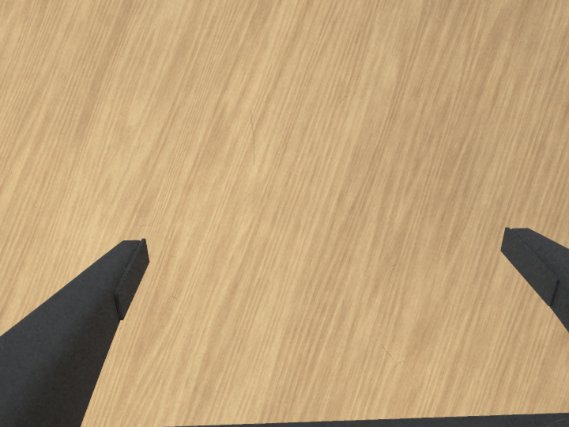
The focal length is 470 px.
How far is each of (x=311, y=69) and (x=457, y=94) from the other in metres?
0.064

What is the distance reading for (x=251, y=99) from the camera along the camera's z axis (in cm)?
21.6

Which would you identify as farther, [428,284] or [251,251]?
[251,251]

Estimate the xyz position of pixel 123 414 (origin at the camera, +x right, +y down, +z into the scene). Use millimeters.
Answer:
(-73, 92, 213)

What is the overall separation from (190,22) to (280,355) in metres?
0.165

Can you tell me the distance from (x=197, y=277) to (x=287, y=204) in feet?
0.173

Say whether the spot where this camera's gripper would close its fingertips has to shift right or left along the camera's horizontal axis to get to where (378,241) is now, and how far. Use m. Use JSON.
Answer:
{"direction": "right", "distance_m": 0.029}

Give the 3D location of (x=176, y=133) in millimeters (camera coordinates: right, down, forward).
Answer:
(-52, -39, 225)

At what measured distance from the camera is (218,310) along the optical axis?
20.7 cm

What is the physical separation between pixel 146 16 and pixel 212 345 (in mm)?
168

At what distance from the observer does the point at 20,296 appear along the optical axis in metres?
0.238

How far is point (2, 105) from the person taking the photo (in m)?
0.259

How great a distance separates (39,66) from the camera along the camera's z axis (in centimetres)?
25.5

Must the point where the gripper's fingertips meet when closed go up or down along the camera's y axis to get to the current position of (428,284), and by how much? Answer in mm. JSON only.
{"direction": "down", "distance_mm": 21}

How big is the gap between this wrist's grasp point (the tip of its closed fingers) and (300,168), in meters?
0.105

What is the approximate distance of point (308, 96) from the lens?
208 mm

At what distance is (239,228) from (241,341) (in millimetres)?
49

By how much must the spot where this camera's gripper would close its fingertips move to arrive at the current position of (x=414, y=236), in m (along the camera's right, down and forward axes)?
(0.043, 0.002, 0.084)

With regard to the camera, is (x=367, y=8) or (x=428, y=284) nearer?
(x=428, y=284)

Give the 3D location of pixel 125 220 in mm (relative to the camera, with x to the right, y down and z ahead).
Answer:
(-77, 3, 227)

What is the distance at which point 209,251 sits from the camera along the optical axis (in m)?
0.212

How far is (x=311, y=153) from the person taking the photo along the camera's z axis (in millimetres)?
204

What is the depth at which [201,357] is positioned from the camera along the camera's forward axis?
20.6 centimetres

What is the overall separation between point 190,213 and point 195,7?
0.104 meters
